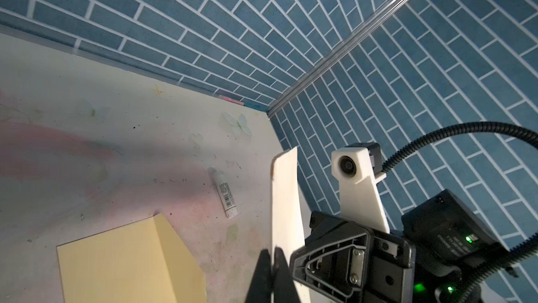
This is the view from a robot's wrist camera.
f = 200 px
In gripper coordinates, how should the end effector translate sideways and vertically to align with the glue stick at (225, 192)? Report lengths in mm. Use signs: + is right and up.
(-95, -207)
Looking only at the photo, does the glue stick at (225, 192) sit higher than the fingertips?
yes
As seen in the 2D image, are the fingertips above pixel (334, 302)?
yes
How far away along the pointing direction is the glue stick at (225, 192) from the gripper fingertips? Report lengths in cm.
28.8
